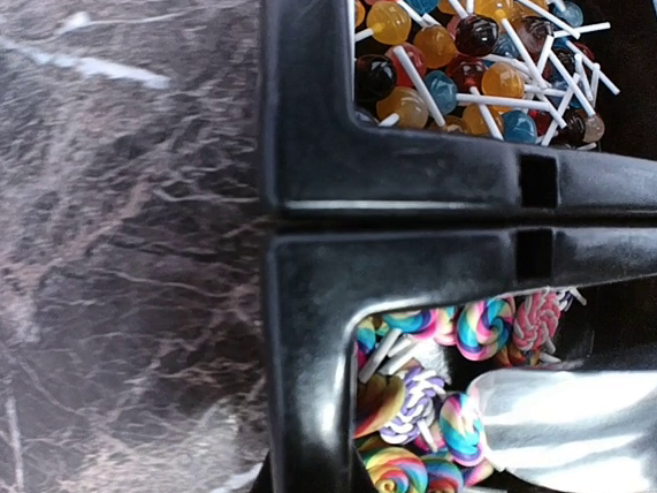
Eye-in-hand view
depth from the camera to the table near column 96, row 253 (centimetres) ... 11
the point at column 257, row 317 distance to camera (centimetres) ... 12
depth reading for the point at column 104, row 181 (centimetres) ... 11
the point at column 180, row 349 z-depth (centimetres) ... 12
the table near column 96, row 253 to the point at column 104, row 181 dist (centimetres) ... 2
